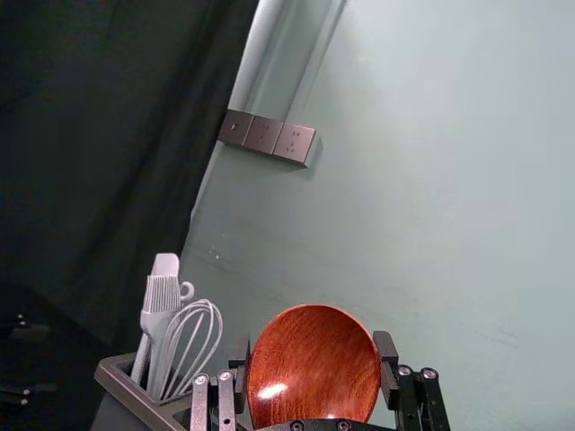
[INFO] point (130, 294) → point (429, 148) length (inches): 31.3
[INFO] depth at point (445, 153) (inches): 29.2
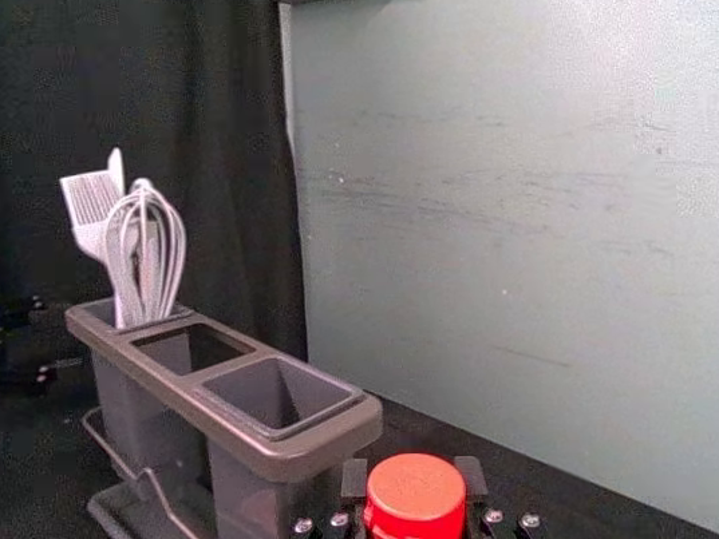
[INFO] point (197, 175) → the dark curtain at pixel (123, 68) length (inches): 7.7
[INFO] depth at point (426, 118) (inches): 30.6
